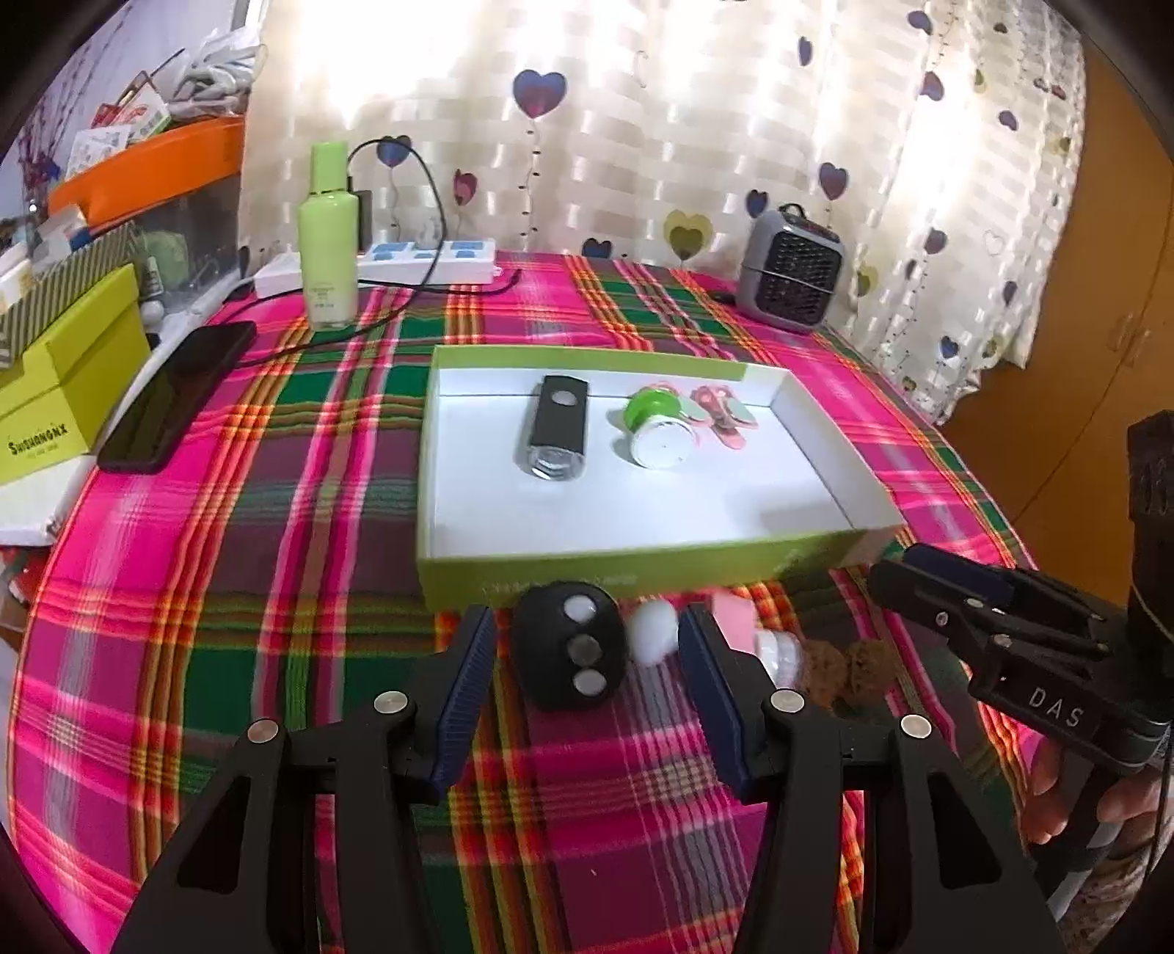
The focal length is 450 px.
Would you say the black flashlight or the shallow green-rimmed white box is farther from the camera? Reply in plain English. Between the black flashlight and the shallow green-rimmed white box, the one lying at greater depth is the shallow green-rimmed white box.
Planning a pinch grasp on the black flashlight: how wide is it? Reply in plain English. The true width of the black flashlight is 27 millimetres.
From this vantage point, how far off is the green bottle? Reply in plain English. Looking through the camera, the green bottle is about 245 millimetres away.
